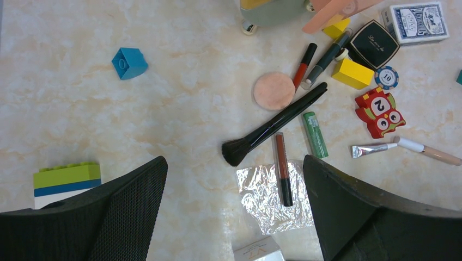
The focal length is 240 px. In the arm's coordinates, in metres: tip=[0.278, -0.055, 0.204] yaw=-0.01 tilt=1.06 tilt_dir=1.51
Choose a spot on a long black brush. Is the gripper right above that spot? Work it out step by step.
Long black brush: pixel (236, 148)
Spot straight below the gripper: (223, 169)
Error right in the image ≈ 0.018 m
Error up in the image ≈ 0.028 m
Image right, in the arm's axes = (cos(yaw), sin(yaw)) = (cos(-0.01), sin(-0.01)) = (1.000, -0.010)
Image up, in the arm's axes = (-sin(yaw), cos(yaw)) = (0.010, 1.000)
Move = error right × image right + error up × image up = 0.018 × (1.000, -0.010) + 0.028 × (0.010, 1.000) = (0.018, 0.028) m
Target = tip + move = (0.278, -0.055) + (0.018, 0.028) = (0.296, -0.027) m
Distance to move = √(0.018² + 0.028²) = 0.033 m
Lined up (within 0.02 m)? 0.033 ≥ 0.02, so no
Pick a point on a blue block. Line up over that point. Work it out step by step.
Blue block: pixel (130, 64)
Spot straight below the gripper: (223, 169)
Error right in the image ≈ -0.125 m
Error up in the image ≈ 0.134 m
Image right, in the arm's axes = (cos(yaw), sin(yaw)) = (cos(-0.01), sin(-0.01)) = (1.000, -0.010)
Image up, in the arm's axes = (-sin(yaw), cos(yaw)) = (0.010, 1.000)
Move = error right × image right + error up × image up = -0.125 × (1.000, -0.010) + 0.134 × (0.010, 1.000) = (-0.124, 0.135) m
Target = tip + move = (0.278, -0.055) + (-0.124, 0.135) = (0.154, 0.080) m
Distance to move = √((-0.124)² + 0.135²) = 0.183 m
Lined up before moving (within 0.02 m)? 0.183 ≥ 0.02, so no
